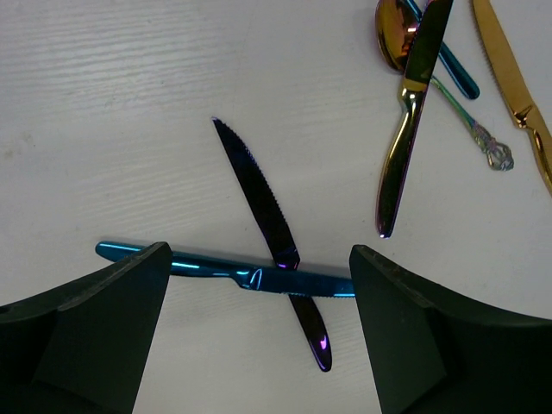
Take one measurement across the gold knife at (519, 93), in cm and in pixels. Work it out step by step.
Physical size ≈ 1.7 cm
Edges: (505, 100), (527, 90)
Size in the image = √((527 − 505)² + (100 − 90)²) = 24 px
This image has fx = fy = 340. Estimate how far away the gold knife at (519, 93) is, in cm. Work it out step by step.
Depth = focal length × physical size ÷ size in the image = 340 × 1.7 ÷ 24 = 24.1 cm
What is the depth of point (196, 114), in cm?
21.9
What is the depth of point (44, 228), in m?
0.22
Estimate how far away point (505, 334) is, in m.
0.05
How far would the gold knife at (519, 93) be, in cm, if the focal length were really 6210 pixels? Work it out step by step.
Depth = focal length × physical size ÷ size in the image = 6210 × 1.7 ÷ 24 = 439.9 cm
